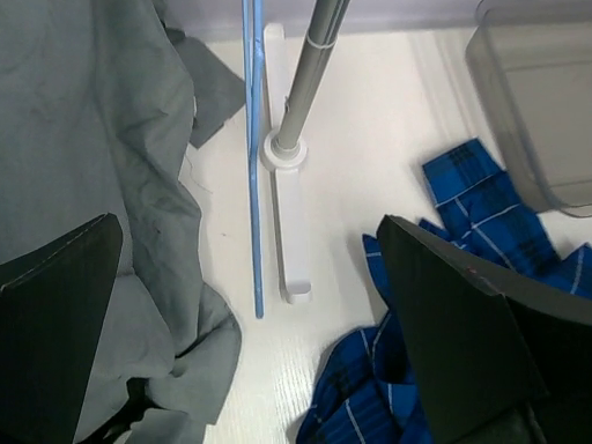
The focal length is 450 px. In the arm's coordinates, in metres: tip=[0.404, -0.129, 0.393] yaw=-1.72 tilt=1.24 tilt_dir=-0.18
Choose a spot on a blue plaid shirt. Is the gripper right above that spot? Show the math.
Blue plaid shirt: pixel (364, 400)
Spot straight below the gripper: (219, 310)
Gap right in the picture ≈ 0.156 m
Gap up in the picture ≈ -0.090 m
Picture right, in the arm's axes = (cos(yaw), sin(yaw)) = (cos(-1.72), sin(-1.72)) = (-0.149, -0.989)
Picture up, in the arm's axes = (-sin(yaw), cos(yaw)) = (0.989, -0.149)
Move = gap right × picture right + gap up × picture up = 0.156 × (-0.149, -0.989) + (-0.090) × (0.989, -0.149) = (-0.112, -0.141) m
Target = tip + move = (0.404, -0.129) + (-0.112, -0.141) = (0.292, -0.270) m
Distance to move = √((-0.112)² + (-0.141)²) = 0.180 m
Lined up (within 0.02 m)? 0.180 ≥ 0.02, so no
